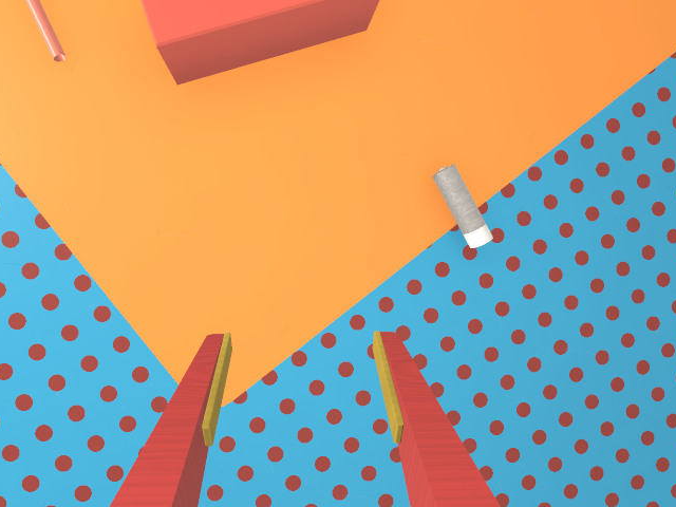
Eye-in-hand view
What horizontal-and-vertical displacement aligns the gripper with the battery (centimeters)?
9.5 to the right, 0.2 up

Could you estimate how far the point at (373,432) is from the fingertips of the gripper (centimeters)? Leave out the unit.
14.1

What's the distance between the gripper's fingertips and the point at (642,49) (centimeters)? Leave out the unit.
29.8

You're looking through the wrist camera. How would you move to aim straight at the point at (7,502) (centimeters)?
16.6 to the left, 14.0 down

